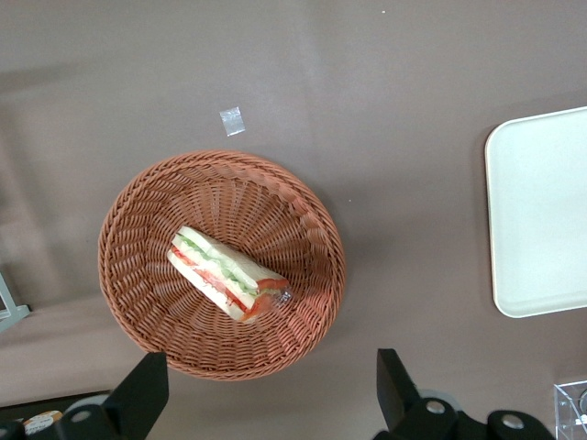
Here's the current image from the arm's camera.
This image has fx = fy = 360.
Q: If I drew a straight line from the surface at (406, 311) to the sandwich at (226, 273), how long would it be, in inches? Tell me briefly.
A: They're about 10.3 in apart.
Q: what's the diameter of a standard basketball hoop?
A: 18 inches, or about 46 cm
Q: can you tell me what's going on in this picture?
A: it's a view looking down past a robot gripper at a grey surface, with a sandwich in a round basket and a pale tray off to the right.
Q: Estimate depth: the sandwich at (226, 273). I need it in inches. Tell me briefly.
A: The sandwich at (226, 273) sits about 15.3 in away.
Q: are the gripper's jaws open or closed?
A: the jaws are open, with a wide gap between them.
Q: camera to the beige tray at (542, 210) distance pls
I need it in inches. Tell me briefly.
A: 17.9 in from the camera.
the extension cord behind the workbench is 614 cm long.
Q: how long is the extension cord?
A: 614 cm
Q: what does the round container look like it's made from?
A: it looks like it's made of woven wicker.
